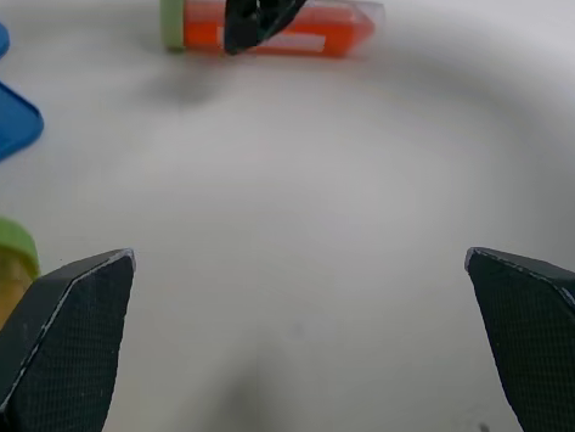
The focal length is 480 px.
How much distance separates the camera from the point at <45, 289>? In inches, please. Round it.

3 in or so.

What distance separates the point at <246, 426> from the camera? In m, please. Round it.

Around 0.13 m.

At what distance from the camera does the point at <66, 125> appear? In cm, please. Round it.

I'd say 21 cm.

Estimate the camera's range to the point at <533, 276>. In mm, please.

Approximately 83 mm.

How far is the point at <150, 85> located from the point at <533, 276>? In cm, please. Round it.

Estimated: 19 cm.

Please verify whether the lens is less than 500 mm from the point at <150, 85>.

Yep

